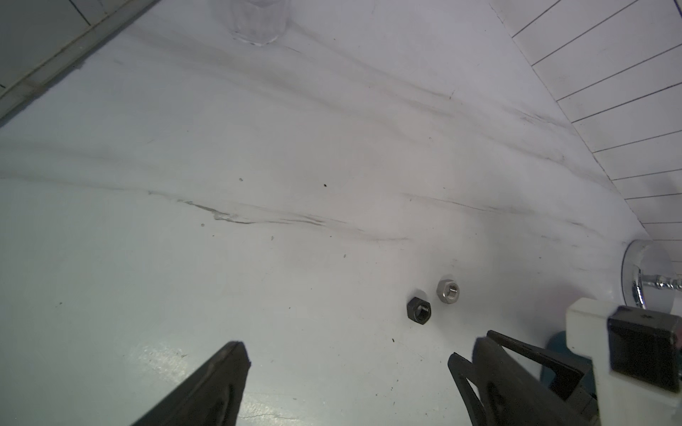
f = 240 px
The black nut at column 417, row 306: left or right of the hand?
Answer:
right
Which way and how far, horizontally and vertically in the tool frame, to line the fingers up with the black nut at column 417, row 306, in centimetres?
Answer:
7.3cm to the right; 11.3cm down
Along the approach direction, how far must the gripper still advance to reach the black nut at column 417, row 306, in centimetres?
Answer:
12.6cm
